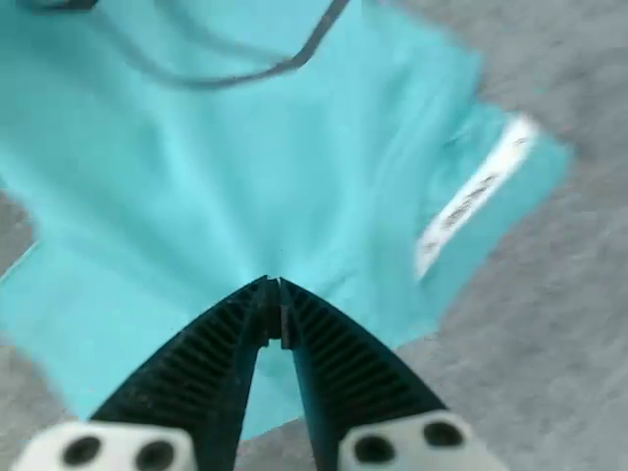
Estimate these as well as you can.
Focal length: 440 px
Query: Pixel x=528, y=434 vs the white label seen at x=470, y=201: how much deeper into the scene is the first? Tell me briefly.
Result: It's 4.4 cm deeper.
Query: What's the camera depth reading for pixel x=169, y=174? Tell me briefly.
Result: Roughly 17.9 cm from the viewpoint.
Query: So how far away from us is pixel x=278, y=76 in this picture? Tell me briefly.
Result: Estimated at 17.3 cm.
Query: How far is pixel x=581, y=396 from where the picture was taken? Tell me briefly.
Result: Its depth is about 23.6 cm.
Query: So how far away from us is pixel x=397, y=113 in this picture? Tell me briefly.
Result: 18.3 cm, roughly.
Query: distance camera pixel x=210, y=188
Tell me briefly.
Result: 18.2 cm.
